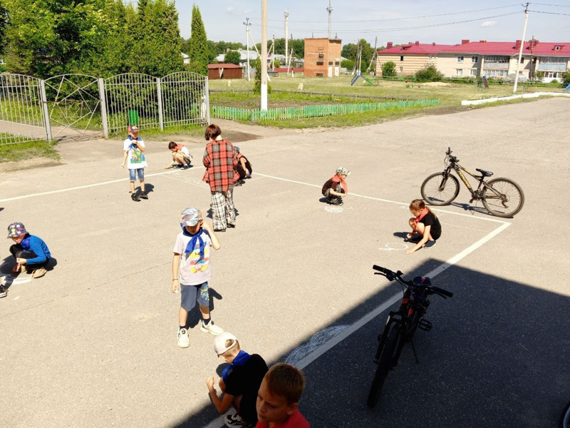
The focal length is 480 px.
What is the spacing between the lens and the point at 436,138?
2073cm

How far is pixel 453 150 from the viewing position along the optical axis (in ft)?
57.4

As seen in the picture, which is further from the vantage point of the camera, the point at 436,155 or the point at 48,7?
the point at 48,7

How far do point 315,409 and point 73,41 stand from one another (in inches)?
967

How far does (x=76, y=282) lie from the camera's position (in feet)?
21.4

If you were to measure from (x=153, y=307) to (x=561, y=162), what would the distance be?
14.9 meters

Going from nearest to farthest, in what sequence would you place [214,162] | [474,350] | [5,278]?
[474,350] → [5,278] → [214,162]

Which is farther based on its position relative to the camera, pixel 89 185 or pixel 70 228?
pixel 89 185

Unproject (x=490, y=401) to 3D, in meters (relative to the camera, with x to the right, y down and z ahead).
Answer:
(1.83, 1.67, 4.29)

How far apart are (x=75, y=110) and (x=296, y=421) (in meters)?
21.9

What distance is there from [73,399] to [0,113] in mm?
22148

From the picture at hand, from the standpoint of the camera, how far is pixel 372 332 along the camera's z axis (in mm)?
5363

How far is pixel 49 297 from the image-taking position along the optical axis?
20.0 ft

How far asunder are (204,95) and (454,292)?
693 inches

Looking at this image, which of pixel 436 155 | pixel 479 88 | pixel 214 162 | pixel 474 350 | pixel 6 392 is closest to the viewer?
pixel 6 392

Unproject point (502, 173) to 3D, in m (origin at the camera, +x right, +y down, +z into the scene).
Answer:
(6.28, -1.16, 13.86)

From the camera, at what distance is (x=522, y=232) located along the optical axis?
8.86 m

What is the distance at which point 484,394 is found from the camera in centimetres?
439

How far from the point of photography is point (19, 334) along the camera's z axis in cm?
524

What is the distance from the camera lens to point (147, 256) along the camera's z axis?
7.41 m

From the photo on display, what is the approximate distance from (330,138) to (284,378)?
1763 cm

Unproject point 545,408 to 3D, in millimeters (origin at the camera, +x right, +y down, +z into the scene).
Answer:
(2284, 1703, 4215)

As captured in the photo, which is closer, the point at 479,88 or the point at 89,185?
the point at 89,185
